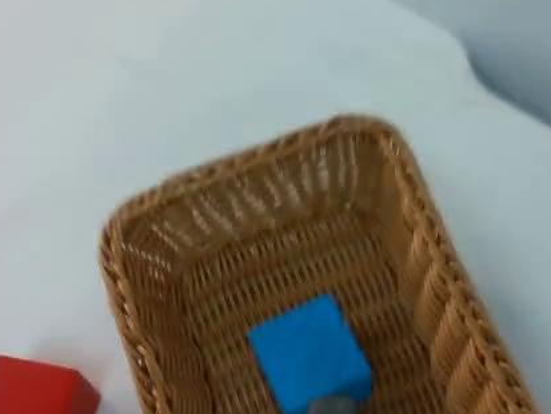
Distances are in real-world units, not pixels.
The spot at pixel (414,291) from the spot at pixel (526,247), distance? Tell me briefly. Looks like 0.090 m.
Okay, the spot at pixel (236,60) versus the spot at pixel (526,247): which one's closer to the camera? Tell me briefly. The spot at pixel (526,247), it seems.
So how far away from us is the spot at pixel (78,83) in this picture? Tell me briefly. It's roughly 0.606 m from the lens.
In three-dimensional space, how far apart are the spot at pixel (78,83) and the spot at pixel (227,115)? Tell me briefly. Best guess: 0.116 m.
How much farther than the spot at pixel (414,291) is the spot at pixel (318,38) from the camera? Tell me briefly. That's about 0.135 m.
